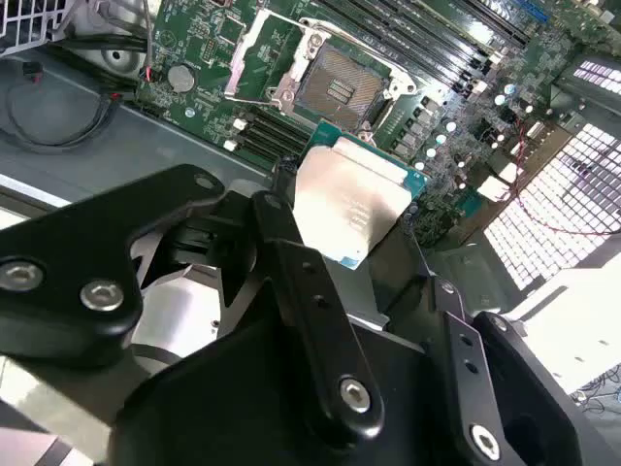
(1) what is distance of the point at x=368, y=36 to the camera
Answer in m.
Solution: Around 0.28 metres.
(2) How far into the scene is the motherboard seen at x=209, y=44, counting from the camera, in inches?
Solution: Somewhere near 11 inches.
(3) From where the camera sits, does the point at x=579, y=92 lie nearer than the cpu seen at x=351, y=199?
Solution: No.
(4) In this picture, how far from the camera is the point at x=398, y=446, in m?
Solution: I'd estimate 0.07 metres.
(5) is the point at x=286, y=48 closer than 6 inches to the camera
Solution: No.
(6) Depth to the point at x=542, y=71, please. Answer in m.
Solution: Roughly 0.29 metres from the viewpoint.
